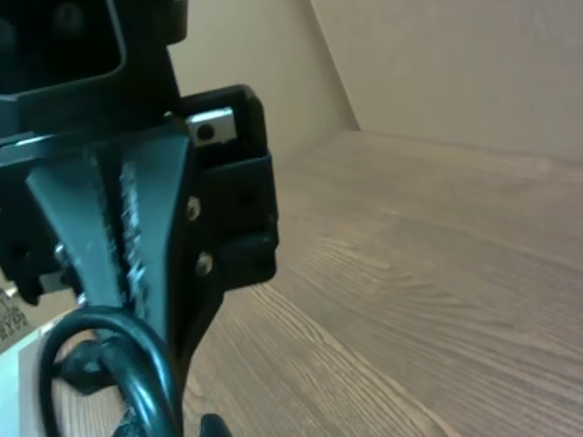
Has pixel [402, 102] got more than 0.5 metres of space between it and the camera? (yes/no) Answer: Yes
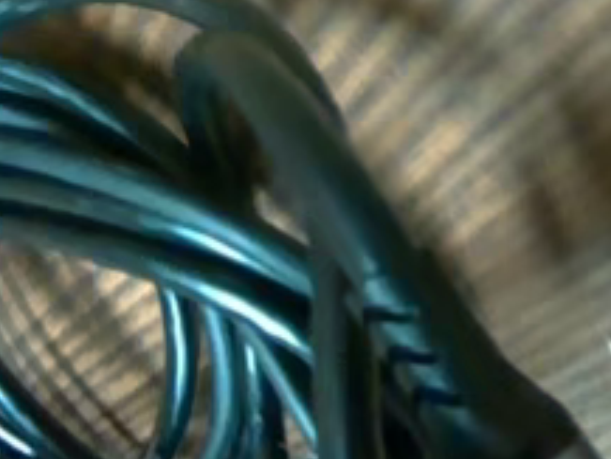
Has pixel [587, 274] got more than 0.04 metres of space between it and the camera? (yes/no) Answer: Yes
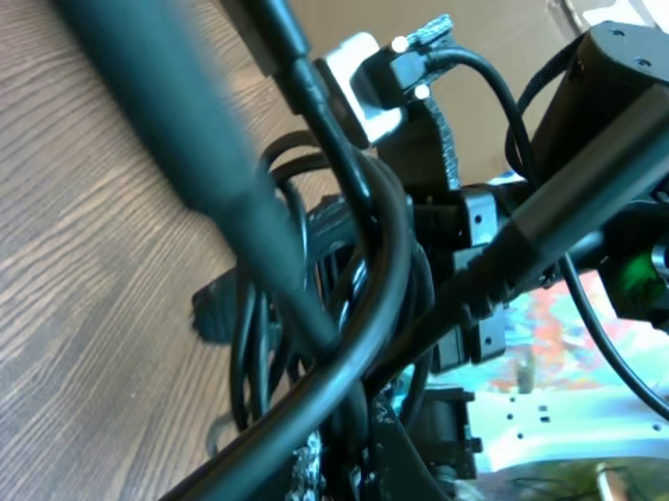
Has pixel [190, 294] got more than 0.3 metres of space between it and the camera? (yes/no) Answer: Yes
